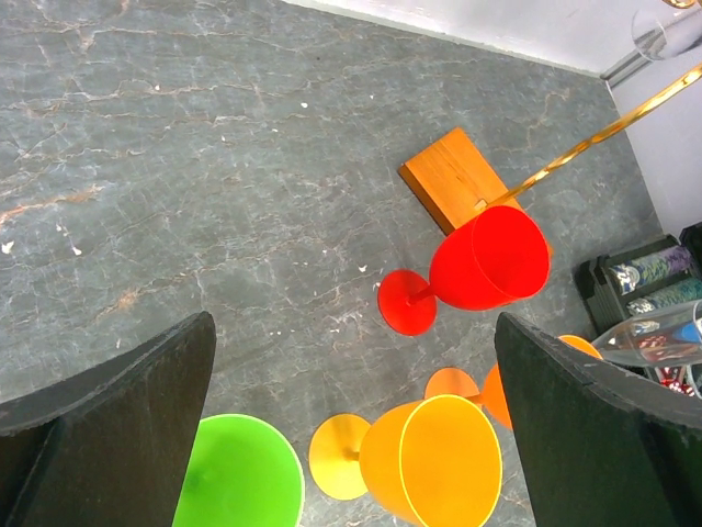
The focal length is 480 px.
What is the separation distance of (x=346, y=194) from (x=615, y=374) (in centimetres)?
45.5

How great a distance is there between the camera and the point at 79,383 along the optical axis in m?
0.092

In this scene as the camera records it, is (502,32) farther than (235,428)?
Yes

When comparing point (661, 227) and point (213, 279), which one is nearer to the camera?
point (213, 279)

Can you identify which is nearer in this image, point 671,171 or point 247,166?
point 247,166

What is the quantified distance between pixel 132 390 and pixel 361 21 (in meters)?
0.647

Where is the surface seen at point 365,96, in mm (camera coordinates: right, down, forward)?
(19, -210, 594)

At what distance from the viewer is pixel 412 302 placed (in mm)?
515

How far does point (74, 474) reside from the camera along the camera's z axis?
7.5 cm

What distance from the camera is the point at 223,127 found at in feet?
1.616

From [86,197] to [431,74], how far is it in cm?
47.0

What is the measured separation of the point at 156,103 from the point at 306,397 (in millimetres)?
321

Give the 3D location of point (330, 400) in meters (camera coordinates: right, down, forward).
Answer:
(-0.019, 0.130, 0.450)

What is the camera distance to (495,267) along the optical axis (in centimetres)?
43.0

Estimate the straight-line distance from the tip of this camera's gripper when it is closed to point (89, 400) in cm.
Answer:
8.2

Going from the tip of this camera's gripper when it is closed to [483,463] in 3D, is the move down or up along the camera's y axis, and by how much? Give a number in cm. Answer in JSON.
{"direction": "down", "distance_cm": 12.0}

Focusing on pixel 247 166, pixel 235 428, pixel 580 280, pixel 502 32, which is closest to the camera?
pixel 235 428

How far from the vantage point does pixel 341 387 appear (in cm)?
45.8

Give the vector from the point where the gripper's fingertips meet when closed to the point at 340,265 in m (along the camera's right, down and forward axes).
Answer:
(-0.013, -0.017, 0.352)

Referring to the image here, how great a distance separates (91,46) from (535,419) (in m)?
0.518

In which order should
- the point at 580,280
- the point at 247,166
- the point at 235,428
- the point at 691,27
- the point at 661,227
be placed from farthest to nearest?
1. the point at 661,227
2. the point at 580,280
3. the point at 247,166
4. the point at 691,27
5. the point at 235,428

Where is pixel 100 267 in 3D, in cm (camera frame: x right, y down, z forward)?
(-21.0, 0.3, 40.1)

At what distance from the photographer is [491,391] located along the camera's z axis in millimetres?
411

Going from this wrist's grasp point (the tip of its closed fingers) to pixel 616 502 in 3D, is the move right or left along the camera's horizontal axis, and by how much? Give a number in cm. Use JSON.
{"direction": "right", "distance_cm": 4.3}

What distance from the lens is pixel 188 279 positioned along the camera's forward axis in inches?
16.90

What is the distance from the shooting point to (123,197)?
42.8cm

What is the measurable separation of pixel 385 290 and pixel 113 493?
0.433 meters
